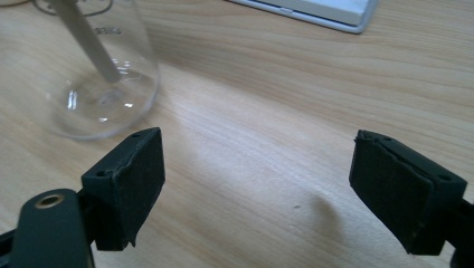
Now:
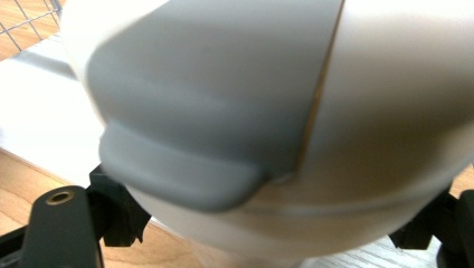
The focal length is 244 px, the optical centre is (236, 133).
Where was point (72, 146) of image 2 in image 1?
out of view
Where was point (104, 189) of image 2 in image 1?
on the gripper
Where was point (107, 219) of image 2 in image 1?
on the gripper
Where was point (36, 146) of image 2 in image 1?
out of view
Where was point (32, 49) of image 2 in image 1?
out of view
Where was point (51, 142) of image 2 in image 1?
out of view
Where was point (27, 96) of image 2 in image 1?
out of view
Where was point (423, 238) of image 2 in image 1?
on the gripper
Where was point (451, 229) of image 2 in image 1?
on the gripper
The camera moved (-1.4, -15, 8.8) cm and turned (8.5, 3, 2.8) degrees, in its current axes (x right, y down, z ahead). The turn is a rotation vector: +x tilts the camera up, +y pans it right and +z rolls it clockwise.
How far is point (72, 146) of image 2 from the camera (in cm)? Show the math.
Match in image 1: out of view, so can't triangulate
Estimated depth ≈ 17.0 cm
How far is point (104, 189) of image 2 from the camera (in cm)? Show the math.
Match in image 1: it moves with the camera, so can't triangulate
Estimated depth ≈ 7.0 cm
